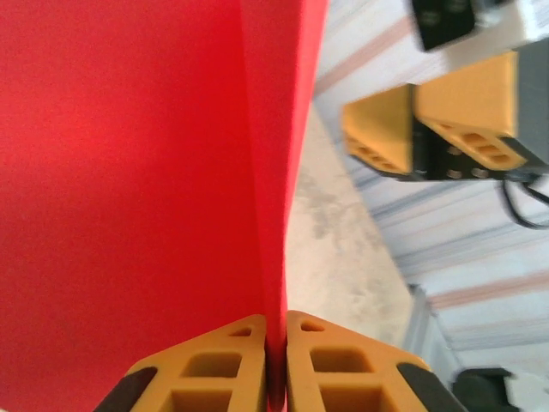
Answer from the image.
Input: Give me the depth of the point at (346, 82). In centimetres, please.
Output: 65.7 centimetres
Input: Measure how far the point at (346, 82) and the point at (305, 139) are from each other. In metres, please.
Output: 0.176 metres
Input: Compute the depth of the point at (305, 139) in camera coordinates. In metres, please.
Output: 0.575 metres
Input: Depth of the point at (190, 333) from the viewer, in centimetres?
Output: 12.2 centimetres
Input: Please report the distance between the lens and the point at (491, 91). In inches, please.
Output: 5.3 inches
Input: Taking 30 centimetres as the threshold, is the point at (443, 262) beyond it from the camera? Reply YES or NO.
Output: YES
